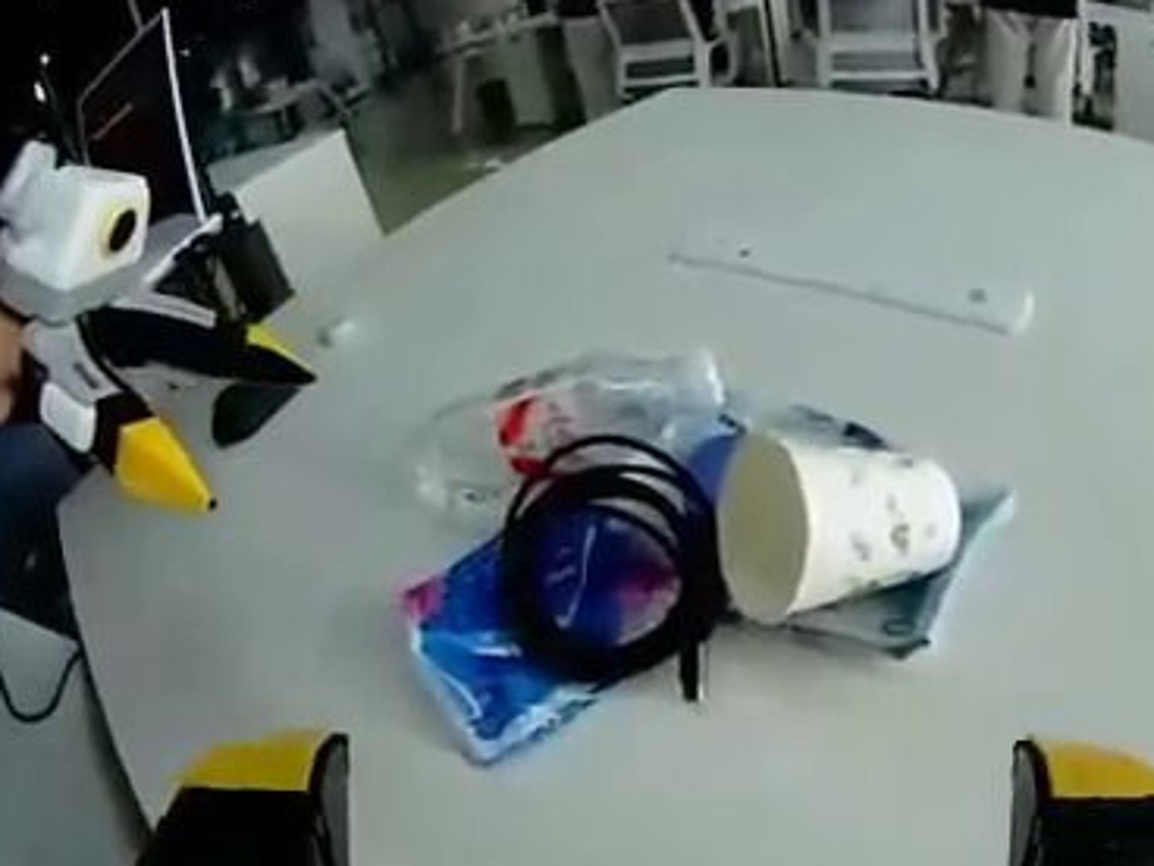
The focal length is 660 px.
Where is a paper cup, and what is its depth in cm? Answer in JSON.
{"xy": [823, 525], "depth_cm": 21.7}
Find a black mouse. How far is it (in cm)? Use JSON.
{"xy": [246, 406], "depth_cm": 49.1}
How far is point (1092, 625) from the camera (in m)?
0.244
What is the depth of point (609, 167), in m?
0.782
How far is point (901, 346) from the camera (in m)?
0.410
